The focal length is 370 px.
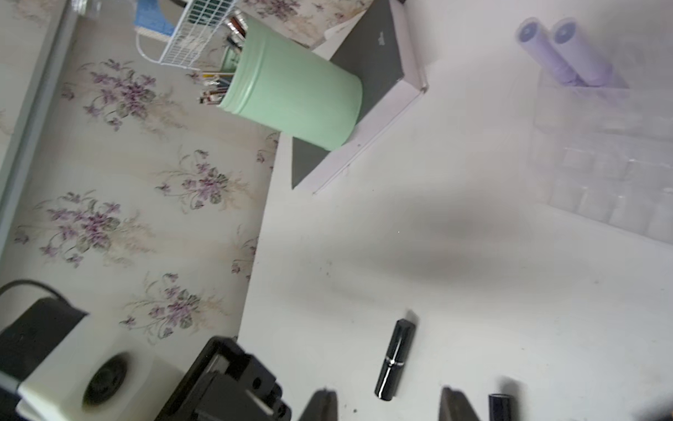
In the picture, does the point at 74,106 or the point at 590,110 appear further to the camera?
the point at 74,106

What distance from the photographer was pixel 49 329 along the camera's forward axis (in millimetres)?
161

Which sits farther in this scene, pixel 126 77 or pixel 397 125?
pixel 126 77

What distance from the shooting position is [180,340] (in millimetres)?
779

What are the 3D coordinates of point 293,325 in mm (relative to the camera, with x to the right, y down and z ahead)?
(-61, 166, 597)

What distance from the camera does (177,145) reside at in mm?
780

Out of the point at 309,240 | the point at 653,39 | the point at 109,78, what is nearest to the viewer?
the point at 653,39

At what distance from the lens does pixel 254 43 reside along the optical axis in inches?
16.42

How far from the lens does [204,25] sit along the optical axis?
0.519 meters

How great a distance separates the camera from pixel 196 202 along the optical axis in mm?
796

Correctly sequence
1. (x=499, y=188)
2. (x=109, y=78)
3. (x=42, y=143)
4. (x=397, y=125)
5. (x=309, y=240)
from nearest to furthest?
(x=499, y=188) → (x=397, y=125) → (x=309, y=240) → (x=42, y=143) → (x=109, y=78)

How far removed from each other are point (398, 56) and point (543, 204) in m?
0.246

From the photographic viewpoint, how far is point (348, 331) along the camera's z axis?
0.479 metres

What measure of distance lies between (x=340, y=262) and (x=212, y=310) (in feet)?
1.314

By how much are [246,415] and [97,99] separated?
703mm

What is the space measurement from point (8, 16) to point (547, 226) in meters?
0.840

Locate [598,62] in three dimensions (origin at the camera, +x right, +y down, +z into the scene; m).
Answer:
(0.154, -0.081, 0.198)

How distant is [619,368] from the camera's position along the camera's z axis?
0.227 meters

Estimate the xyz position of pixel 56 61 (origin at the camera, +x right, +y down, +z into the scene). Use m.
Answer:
(-0.451, -0.228, 0.661)

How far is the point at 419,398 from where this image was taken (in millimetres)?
362

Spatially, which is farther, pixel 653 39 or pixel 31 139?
pixel 31 139

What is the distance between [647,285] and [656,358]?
42 millimetres

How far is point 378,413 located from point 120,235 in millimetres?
569
